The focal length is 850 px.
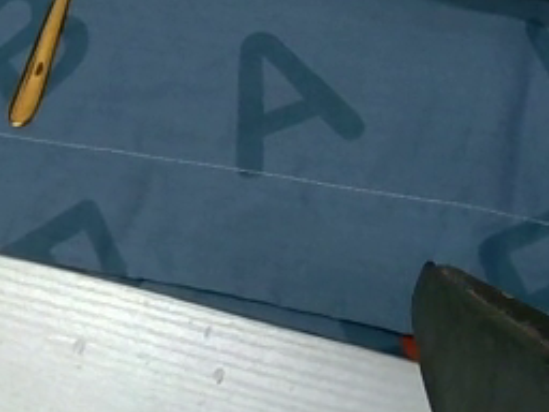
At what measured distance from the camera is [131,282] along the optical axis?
0.31 metres

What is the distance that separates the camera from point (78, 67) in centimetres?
33.9

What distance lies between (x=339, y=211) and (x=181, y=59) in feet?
0.29

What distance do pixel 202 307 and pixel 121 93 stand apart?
0.09 meters

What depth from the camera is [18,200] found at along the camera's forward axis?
12.75 inches

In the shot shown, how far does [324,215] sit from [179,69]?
0.08m

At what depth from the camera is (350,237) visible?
312 mm

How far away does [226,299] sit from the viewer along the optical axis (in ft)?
1.02

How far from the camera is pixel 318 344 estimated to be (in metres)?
0.30

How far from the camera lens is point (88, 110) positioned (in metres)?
0.33

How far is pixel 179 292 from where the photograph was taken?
31.2cm

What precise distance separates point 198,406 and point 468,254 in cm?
10.8

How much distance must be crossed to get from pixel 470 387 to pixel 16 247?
0.756 ft

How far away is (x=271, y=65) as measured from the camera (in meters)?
0.33

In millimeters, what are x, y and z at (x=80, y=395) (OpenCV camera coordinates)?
(-70, 69, 303)

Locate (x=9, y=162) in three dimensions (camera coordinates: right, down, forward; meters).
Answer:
(-0.106, -0.018, 0.329)

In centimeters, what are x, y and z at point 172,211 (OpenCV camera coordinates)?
(-3.9, 0.2, 31.9)
